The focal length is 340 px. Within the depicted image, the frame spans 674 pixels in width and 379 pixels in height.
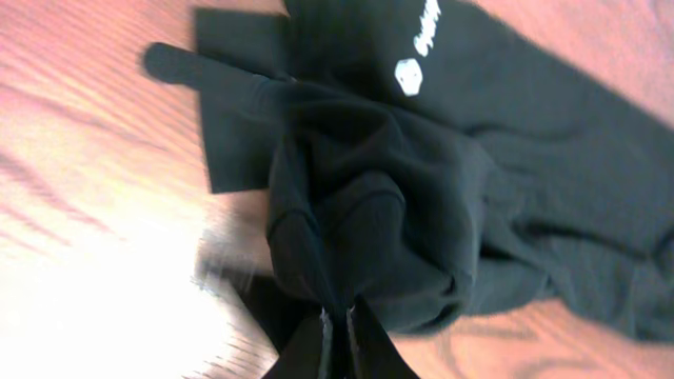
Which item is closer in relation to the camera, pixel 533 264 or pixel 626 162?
pixel 533 264

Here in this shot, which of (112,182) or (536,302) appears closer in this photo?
(112,182)

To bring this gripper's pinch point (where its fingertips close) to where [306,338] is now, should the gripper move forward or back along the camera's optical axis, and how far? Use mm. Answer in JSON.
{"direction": "back", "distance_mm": 28}

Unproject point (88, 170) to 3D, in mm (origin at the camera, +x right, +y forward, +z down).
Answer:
(-170, 230, -14)

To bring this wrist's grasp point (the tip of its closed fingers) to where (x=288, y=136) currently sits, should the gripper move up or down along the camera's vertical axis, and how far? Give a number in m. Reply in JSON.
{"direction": "up", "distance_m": 0.074}

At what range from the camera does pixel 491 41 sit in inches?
12.85

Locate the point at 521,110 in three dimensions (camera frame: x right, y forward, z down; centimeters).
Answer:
(17.8, 33.1, -7.8)

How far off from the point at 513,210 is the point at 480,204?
45 mm

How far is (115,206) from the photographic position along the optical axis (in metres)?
0.23

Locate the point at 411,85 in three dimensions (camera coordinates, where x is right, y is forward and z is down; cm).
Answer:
(6.1, 29.1, -8.9)

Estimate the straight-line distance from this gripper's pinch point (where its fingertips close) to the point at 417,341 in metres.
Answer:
0.23

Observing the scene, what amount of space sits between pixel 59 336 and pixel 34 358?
0.02 m

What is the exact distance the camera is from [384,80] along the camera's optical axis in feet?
0.93

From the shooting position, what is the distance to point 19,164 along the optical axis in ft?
0.72

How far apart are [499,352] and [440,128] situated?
0.697 ft

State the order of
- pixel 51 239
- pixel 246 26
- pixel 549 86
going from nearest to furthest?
1. pixel 51 239
2. pixel 246 26
3. pixel 549 86

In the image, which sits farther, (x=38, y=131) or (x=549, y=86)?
(x=549, y=86)

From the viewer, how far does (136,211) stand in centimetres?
23.7

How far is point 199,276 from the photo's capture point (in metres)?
0.25

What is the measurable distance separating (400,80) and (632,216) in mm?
302

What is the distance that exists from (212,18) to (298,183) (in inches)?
5.72

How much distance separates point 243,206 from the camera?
258 millimetres

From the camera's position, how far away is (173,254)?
242 mm

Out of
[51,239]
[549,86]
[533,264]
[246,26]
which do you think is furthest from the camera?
[549,86]

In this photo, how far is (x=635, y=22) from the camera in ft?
1.30

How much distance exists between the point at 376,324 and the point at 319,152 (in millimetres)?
193

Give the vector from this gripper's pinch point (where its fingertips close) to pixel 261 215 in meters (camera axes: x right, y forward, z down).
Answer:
(-0.058, 0.166, -0.014)
